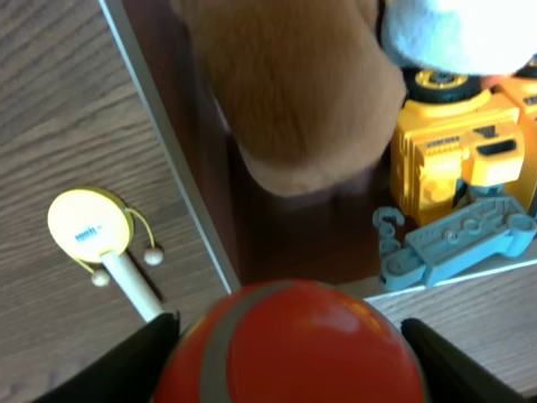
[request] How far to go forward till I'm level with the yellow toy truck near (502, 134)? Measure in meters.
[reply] 0.070 meters forward.
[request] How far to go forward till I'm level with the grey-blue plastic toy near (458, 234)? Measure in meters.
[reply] 0.048 meters forward.
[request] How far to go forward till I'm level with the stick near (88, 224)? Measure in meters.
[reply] 0.123 meters forward.
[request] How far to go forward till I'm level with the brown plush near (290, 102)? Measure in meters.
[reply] 0.056 meters forward.
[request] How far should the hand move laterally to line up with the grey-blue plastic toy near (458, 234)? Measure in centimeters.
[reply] Probably 6.4 centimeters to the right.
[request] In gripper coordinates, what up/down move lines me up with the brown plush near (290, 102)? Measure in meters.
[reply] In the gripper's own frame, the vertical correction needed to align with the brown plush near (290, 102) is 0.048 meters up.
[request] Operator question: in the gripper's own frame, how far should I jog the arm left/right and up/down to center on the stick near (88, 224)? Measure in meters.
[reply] To center the stick near (88, 224) on the tool axis, the gripper moves 0.124 meters to the left and 0.038 meters down.
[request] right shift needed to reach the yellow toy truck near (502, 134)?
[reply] Yes
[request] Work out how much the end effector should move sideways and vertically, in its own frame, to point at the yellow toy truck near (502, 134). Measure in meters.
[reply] The gripper should go 0.084 meters to the right and 0.033 meters up.
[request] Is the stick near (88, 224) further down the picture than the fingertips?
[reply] No.
